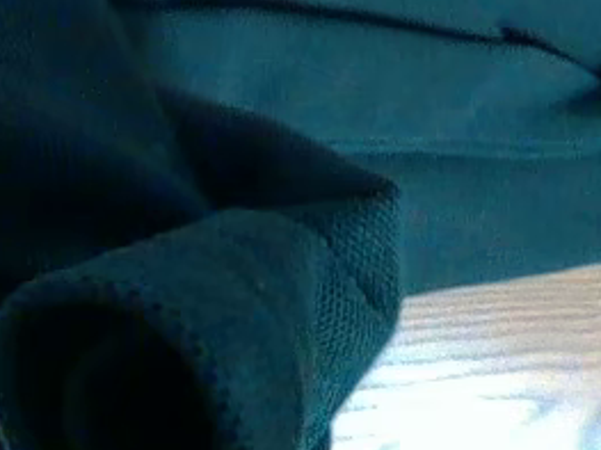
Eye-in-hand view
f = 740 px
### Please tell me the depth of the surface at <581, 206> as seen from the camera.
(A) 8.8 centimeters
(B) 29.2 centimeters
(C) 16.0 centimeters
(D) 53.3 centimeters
B

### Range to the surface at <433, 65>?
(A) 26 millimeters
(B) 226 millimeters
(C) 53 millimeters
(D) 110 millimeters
B

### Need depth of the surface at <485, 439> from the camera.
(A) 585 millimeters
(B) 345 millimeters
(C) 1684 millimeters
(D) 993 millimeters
B

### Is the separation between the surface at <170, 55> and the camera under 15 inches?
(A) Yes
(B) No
A

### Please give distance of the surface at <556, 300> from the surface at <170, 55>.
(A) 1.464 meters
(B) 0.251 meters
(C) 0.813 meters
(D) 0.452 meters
B

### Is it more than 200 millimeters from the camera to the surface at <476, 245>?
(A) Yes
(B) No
A

